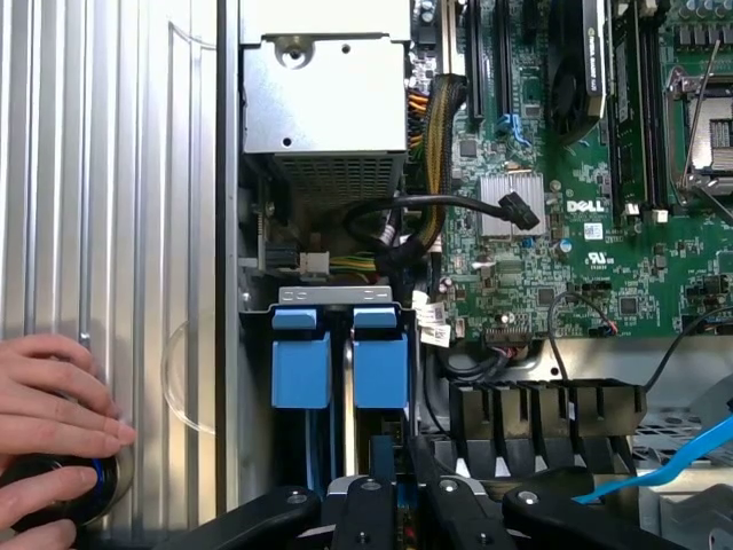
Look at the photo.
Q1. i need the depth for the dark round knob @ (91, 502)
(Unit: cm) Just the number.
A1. 29.7

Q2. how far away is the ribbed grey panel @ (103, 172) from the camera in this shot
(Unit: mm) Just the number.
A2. 344

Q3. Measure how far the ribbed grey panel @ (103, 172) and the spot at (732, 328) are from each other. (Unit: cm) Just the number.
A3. 47.5

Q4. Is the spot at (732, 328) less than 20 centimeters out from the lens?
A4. no

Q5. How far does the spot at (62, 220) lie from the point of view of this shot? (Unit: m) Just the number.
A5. 0.342

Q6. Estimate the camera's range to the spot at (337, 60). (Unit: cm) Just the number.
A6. 17.3

